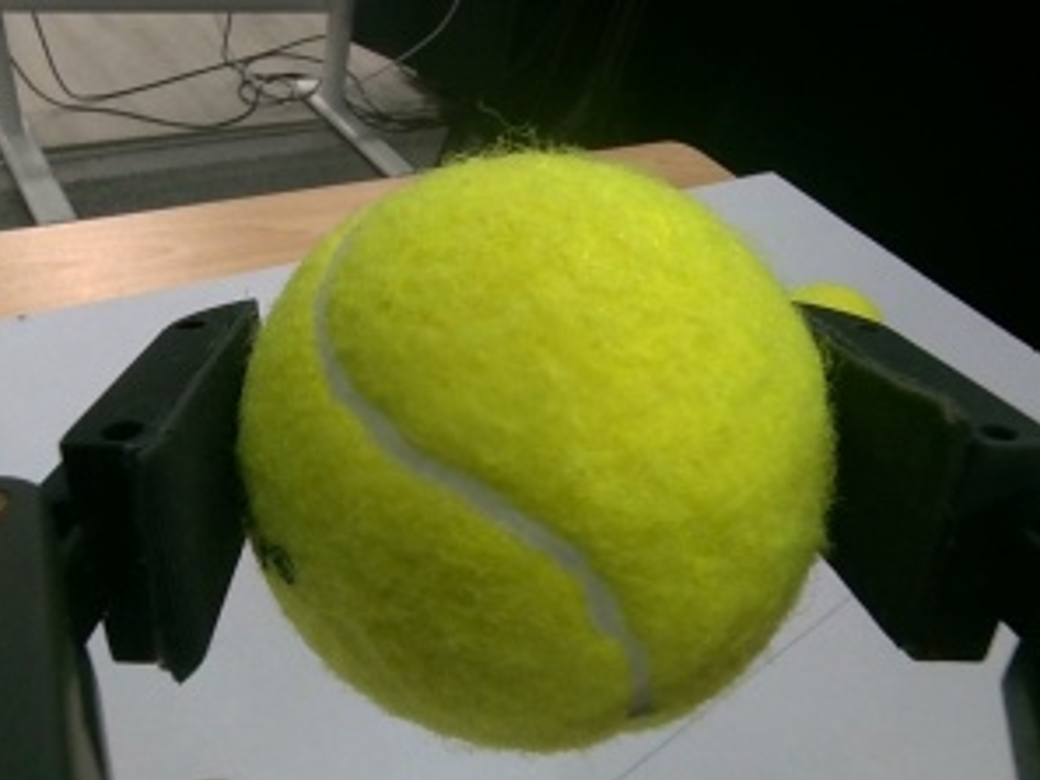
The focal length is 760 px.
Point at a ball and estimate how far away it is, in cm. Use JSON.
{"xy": [534, 435], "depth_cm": 5.5}
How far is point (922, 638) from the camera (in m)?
0.079
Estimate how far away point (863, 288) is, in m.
0.555
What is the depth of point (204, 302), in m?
0.382
